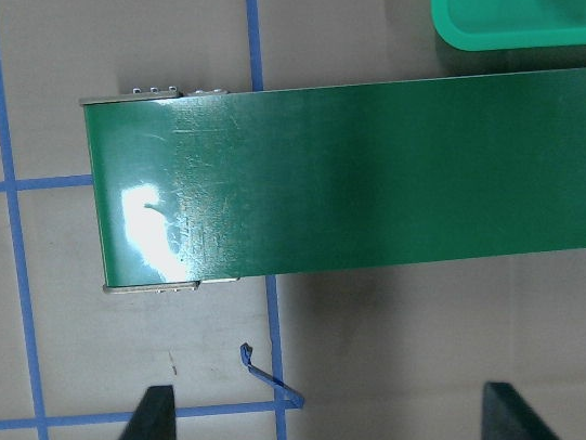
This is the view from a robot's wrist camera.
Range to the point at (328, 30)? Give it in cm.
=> Roughly 46.2 centimeters.
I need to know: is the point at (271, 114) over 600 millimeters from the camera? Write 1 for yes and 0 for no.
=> 0
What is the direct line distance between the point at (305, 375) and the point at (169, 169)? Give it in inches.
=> The distance is about 9.8 inches.
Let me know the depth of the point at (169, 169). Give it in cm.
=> About 40.5 centimeters from the camera.
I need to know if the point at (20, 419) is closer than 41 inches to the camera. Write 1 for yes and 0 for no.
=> 1
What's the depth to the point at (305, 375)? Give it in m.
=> Roughly 0.509 meters.
